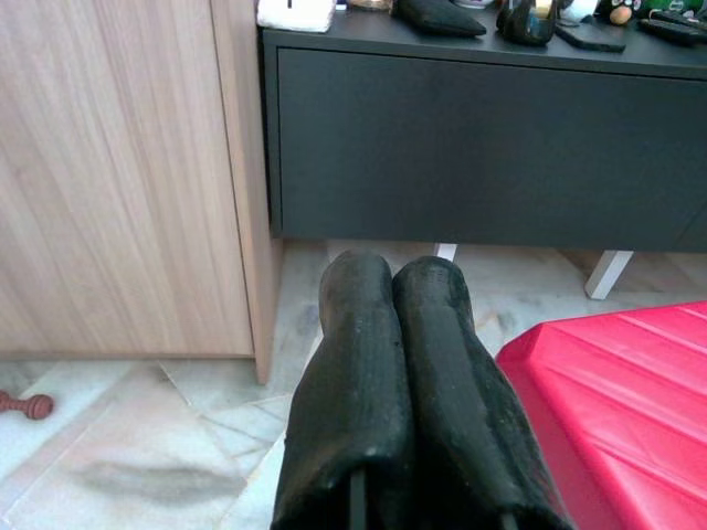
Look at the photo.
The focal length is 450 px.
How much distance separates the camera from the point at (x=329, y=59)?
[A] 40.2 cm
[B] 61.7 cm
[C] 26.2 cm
[B] 61.7 cm
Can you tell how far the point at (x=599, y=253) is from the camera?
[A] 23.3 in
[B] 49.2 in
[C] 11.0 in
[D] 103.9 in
[B] 49.2 in
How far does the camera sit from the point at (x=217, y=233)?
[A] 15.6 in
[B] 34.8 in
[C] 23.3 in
[C] 23.3 in
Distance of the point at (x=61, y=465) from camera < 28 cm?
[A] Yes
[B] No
[B] No
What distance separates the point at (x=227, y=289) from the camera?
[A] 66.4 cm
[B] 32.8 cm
[A] 66.4 cm
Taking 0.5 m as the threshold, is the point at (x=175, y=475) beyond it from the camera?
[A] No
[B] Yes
[B] Yes
